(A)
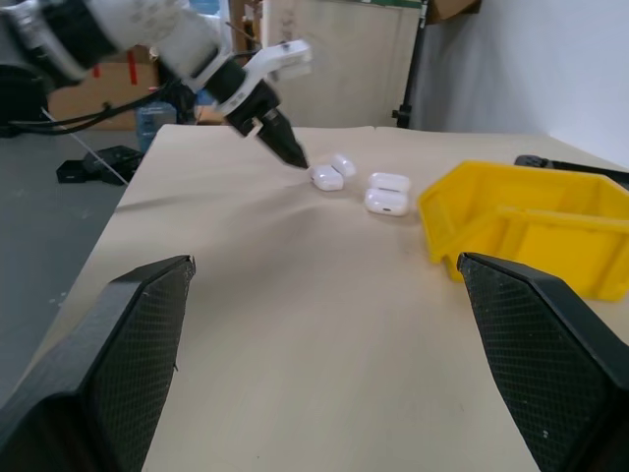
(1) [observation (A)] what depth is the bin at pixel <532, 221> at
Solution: 296 mm
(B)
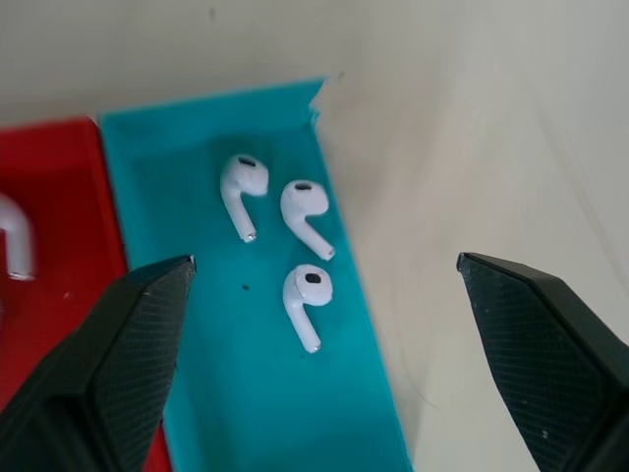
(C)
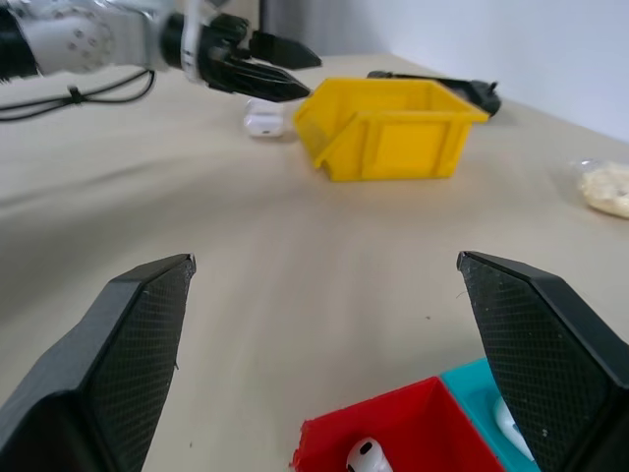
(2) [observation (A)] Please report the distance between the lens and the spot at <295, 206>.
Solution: 439 mm
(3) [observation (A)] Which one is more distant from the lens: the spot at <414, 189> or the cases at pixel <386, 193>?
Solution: the spot at <414, 189>
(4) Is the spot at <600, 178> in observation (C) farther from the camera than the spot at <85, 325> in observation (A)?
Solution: yes
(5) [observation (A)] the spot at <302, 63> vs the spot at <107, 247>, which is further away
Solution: the spot at <302, 63>
